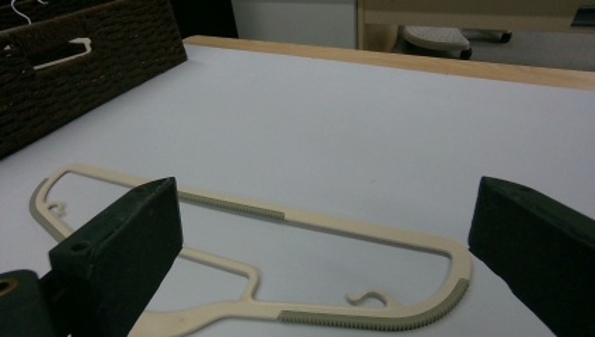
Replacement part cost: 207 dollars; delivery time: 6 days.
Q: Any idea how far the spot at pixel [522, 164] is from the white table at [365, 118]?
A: 15.1 centimetres
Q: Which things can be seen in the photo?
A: A beige hanger, a dark woven basket, a white tabletop with a wooden edge, and two dark gripper fingers are in view.
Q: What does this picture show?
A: A robot gripper's view of a beige clothes hanger lying on a white surface, with a dark woven basket at the upper left.
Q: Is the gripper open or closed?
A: The gripper is open, with its two dark fingers spread apart.
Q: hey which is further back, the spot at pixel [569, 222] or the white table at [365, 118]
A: the white table at [365, 118]
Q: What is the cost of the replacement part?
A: 207 dollars
